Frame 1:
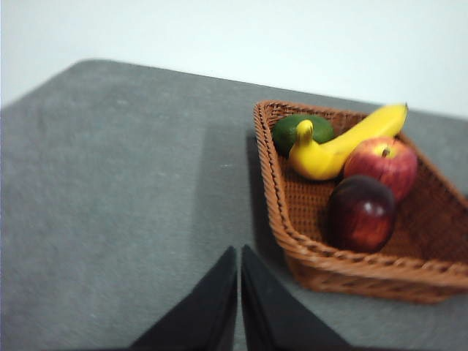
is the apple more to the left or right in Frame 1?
right
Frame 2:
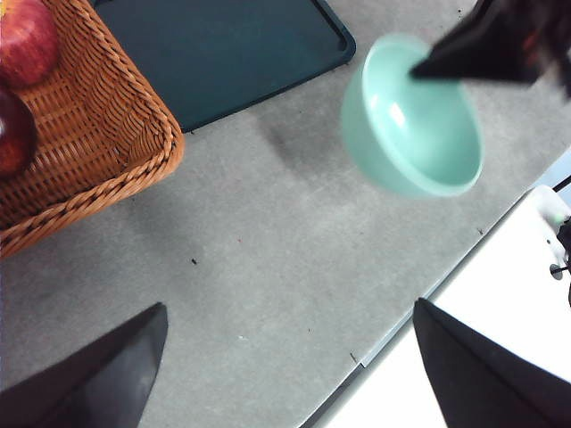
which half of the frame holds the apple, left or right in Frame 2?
left
